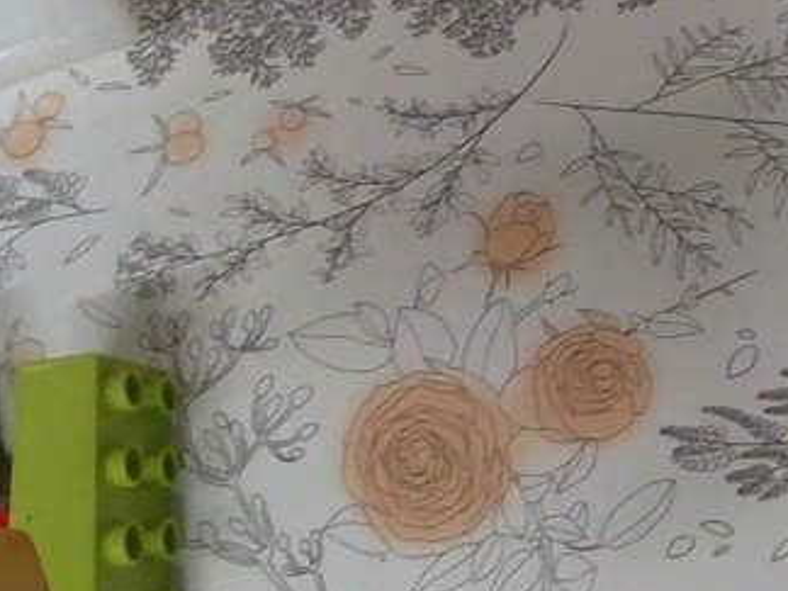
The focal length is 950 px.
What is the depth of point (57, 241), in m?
0.25
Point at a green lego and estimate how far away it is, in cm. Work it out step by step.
Pixel: (98, 460)
Edges: (13, 516), (171, 513)
Apparent size = √((171 − 13)² + (516 − 513)²) = 158 px
Actual size ≈ 3.4 cm
Depth = focal length × actual size / apparent size = 950 × 3.4 / 158 = 20.4 cm
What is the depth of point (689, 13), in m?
0.24
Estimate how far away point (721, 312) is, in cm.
21.6
